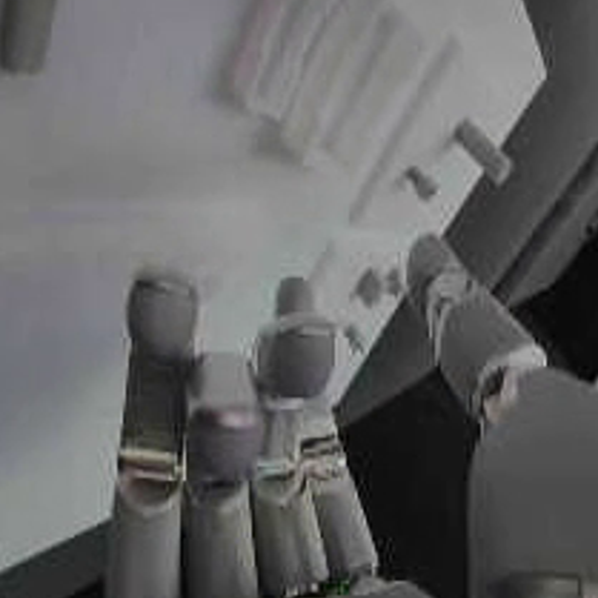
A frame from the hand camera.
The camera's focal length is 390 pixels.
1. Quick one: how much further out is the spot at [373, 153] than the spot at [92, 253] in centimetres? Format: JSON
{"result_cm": 6.7}
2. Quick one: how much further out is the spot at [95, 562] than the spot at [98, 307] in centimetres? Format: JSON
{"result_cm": 13.7}
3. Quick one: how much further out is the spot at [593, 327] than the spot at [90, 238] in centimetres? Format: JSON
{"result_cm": 249.3}
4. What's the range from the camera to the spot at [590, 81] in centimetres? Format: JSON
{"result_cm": 36.5}
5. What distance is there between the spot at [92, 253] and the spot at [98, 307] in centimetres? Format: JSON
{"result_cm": 2.5}
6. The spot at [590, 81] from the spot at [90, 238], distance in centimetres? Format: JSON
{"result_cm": 52.3}
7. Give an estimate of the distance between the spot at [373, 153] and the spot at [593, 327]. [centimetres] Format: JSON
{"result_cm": 343.5}
